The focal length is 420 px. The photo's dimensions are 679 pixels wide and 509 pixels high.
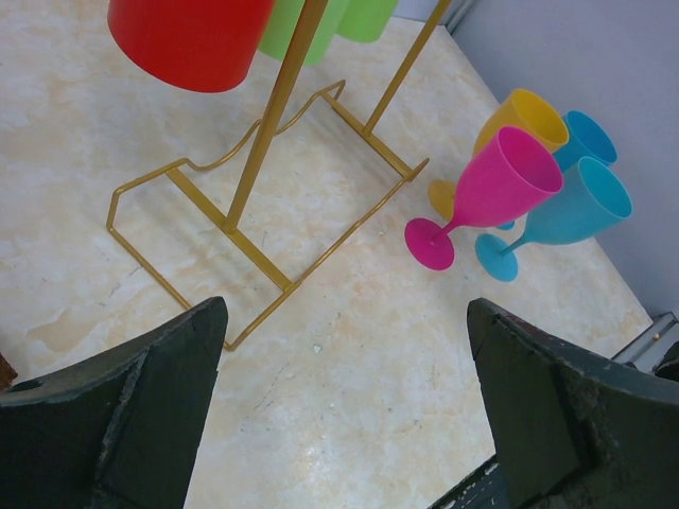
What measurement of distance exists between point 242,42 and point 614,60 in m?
0.72

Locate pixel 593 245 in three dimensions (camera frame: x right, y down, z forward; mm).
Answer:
(428, -17, 707)

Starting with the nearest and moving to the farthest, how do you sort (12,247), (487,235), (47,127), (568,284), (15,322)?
(15,322) < (12,247) < (47,127) < (487,235) < (568,284)

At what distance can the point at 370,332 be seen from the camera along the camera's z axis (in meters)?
0.42

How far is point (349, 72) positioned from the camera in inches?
24.74

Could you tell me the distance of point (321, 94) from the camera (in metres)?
0.50

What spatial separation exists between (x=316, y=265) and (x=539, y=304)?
13.05 inches

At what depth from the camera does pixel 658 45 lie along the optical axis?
2.111 feet

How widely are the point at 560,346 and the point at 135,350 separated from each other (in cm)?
10.0

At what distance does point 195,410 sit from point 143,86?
42.6cm

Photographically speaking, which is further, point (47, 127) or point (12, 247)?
point (47, 127)

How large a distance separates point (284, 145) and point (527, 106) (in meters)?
0.29

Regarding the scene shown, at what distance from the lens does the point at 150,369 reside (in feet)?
0.30

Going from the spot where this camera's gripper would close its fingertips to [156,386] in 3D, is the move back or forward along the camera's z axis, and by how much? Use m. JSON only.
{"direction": "back", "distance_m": 0.053}

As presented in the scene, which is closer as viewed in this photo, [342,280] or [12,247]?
[12,247]

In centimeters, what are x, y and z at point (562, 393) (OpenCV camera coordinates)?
(4.4, 2.8, 8.3)

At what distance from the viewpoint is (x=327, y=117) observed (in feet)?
1.81

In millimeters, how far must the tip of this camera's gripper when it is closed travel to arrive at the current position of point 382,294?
302

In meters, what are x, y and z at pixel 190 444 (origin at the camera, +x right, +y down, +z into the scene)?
(-0.044, 0.053, 0.116)

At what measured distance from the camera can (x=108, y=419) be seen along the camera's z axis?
0.08m

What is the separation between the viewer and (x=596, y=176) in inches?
18.46

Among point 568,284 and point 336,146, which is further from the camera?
point 568,284

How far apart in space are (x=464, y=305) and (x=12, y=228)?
44.5 cm

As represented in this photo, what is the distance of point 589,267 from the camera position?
665 millimetres

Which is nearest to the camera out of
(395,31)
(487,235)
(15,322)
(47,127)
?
(15,322)

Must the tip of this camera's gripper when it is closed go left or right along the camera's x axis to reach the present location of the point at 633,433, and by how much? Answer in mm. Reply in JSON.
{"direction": "right", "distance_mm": 43}

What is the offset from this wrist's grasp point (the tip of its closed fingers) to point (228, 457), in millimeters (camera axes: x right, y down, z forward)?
(-88, 132, 158)
